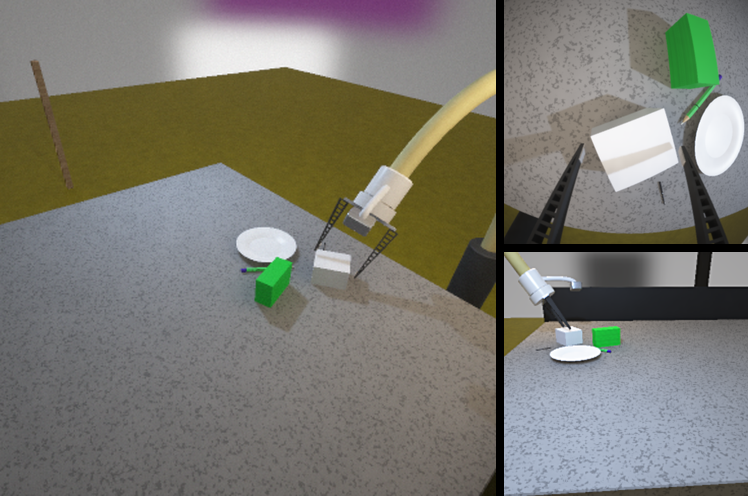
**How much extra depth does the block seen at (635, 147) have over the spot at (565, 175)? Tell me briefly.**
Looks like 2.7 centimetres.

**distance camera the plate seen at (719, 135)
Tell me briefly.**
Somewhere near 20.7 centimetres.

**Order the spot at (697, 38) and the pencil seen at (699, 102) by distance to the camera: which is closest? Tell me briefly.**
It looks like the spot at (697, 38) is nearer.

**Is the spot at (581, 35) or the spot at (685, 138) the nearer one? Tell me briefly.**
The spot at (581, 35), by the look of it.

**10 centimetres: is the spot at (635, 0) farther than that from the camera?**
Yes

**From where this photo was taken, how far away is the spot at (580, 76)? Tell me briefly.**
That's 15.4 centimetres.

